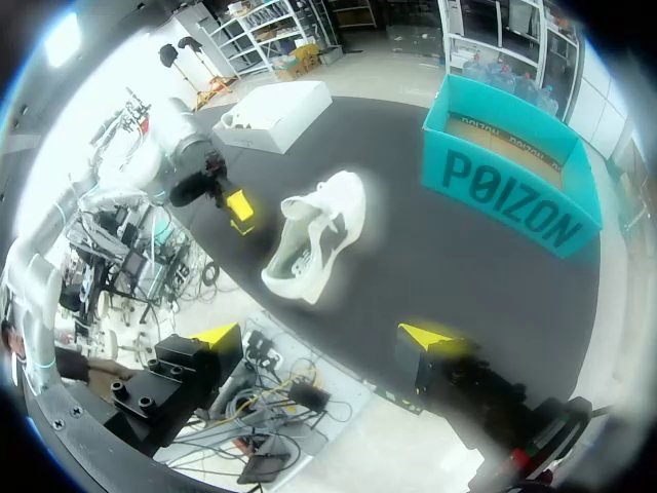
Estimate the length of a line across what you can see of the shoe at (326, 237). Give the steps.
Physical size: about 12.8 cm
Endpoints: (284, 225), (350, 244)
Size in pixels = sqrt((350 - 284)^2 + (244 - 225)^2) = 69 px
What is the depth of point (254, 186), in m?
0.596
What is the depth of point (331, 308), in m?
0.397
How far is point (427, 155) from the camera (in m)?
0.341
